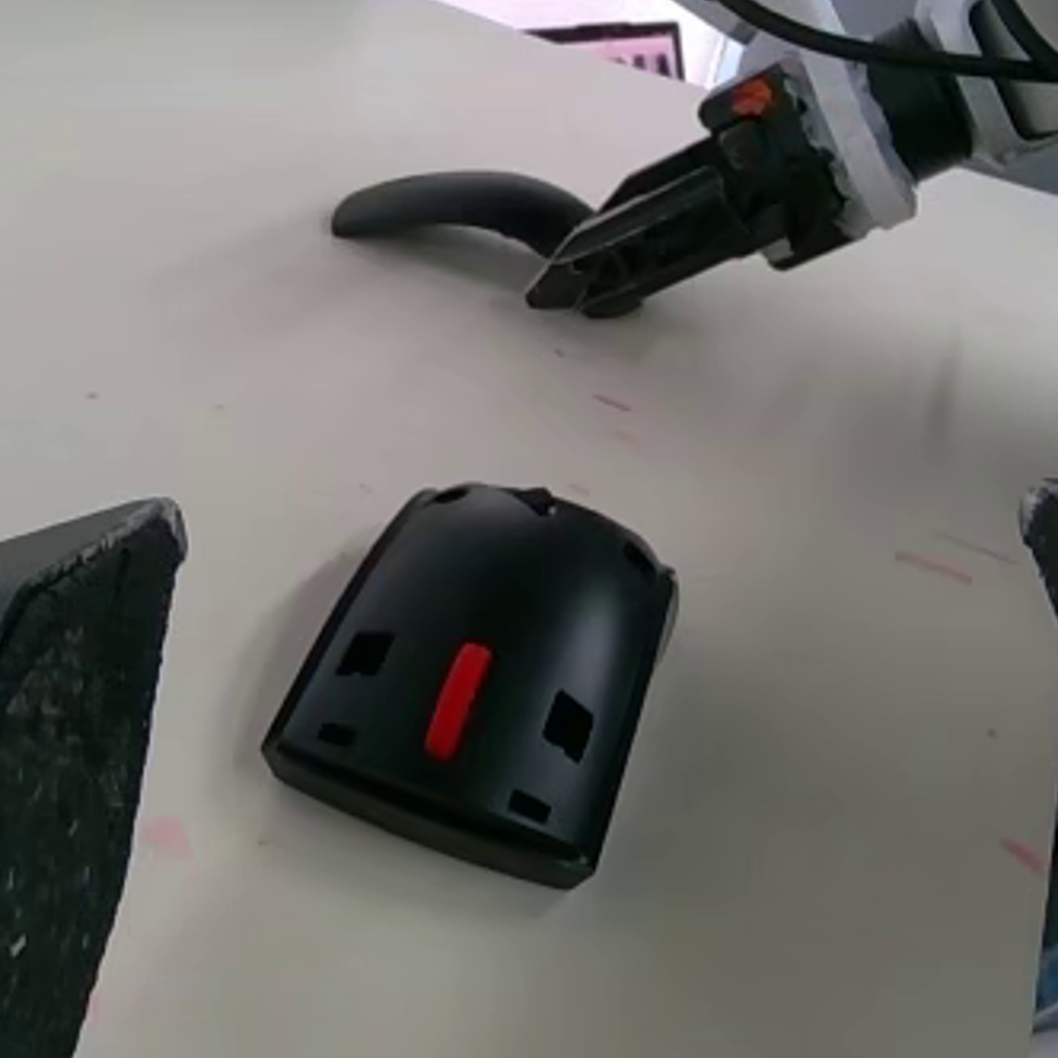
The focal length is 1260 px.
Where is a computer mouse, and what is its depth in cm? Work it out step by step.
Position in the image: (463, 709)
Endpoints: (338, 605), (632, 729)
Size in pixels = √((632 - 338)² + (729 - 605)²) = 319 px
Real size ≈ 5.6 cm
Distance from the camera = focal length × real size / size in pixels = 1260 × 5.6 / 319 = 22.1 cm
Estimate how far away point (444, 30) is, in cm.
81.3
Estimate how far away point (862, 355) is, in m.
0.438
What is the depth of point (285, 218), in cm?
45.2
